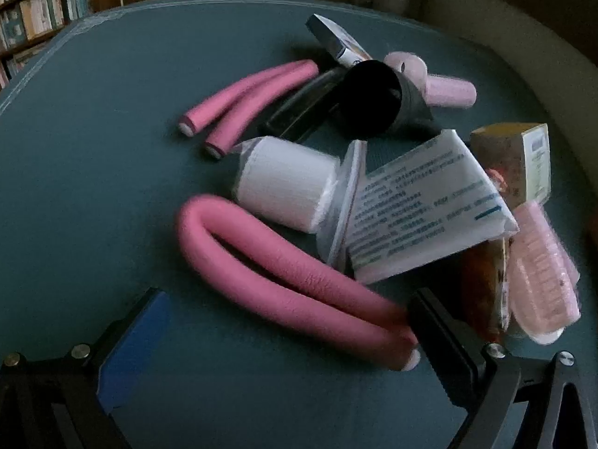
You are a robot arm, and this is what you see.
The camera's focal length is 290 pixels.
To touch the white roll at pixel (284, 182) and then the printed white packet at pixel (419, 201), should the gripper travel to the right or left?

Right

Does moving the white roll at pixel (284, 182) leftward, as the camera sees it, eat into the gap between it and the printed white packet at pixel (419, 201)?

No

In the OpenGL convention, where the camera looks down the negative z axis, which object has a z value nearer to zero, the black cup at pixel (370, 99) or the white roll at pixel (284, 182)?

The white roll

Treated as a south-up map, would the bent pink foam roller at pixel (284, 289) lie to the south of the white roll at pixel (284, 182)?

No

